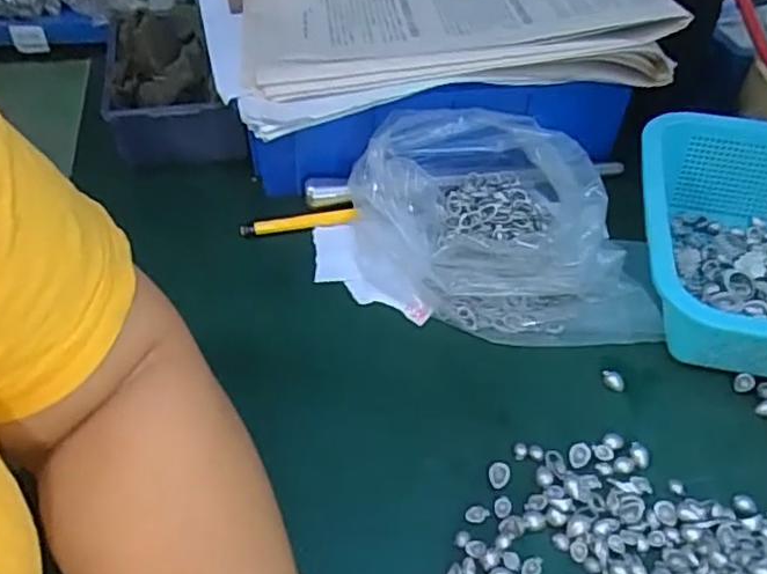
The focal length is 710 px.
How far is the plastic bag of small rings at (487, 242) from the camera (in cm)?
45.4
